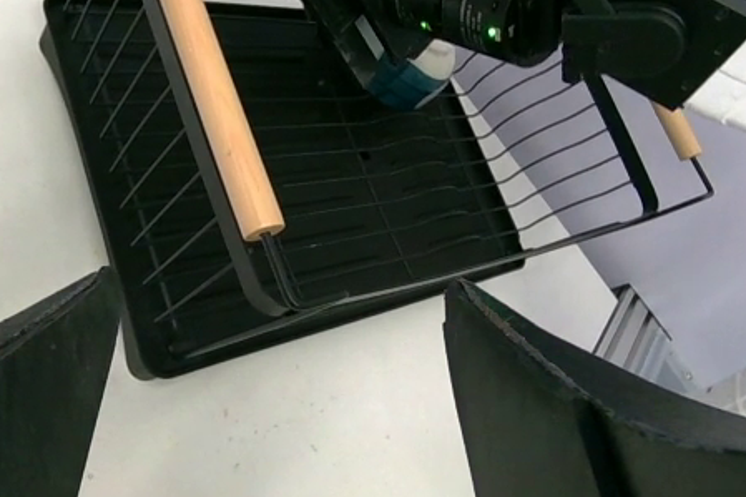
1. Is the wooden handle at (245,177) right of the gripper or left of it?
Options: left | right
left
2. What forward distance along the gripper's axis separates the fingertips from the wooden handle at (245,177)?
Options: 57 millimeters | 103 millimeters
103 millimeters
